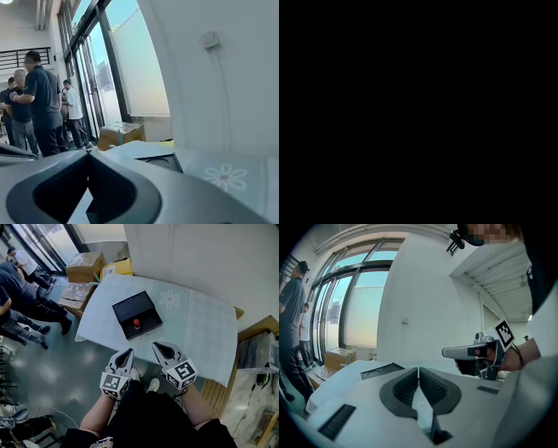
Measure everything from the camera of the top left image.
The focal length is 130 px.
What is the direct line distance between point [36, 100] and point [66, 44] (m)?
Answer:
3.1m.
For this image, determine the depth of point [48, 152]. Report lengths in m.
Answer:
1.1m.
Verify: point [36, 100] has smaller depth from the camera than point [54, 21].
Answer:
Yes.
Please tell me the depth of point [128, 86] as seen from the camera. Report lengths in m.
Answer:
1.8m.
What is the depth value of point [66, 44] (m)?
Answer:
3.1m.
Which one is less deep in the scene, point [163, 122] or point [192, 66]?
Answer:
Point [192, 66].
How far is it from point [54, 21] over to point [48, 152] (m)?
Answer:
4.6m.
how far apart point [192, 66] and point [163, 122]
Report lengths in m.
Answer:
1.1m.
